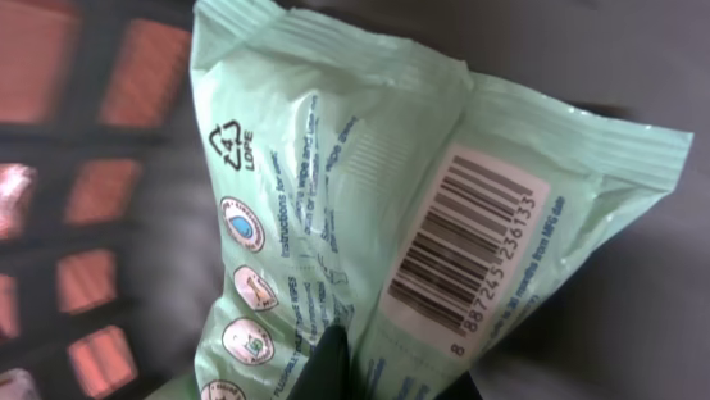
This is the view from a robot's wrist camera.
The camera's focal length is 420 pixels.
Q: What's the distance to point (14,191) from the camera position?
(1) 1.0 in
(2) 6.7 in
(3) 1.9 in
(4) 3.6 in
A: 4
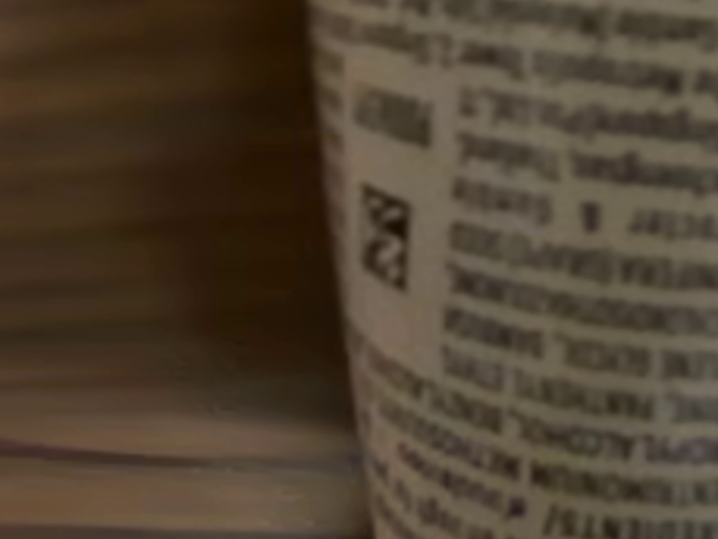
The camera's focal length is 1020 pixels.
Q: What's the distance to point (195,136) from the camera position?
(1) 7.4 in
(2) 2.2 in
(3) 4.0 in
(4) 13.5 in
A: 3
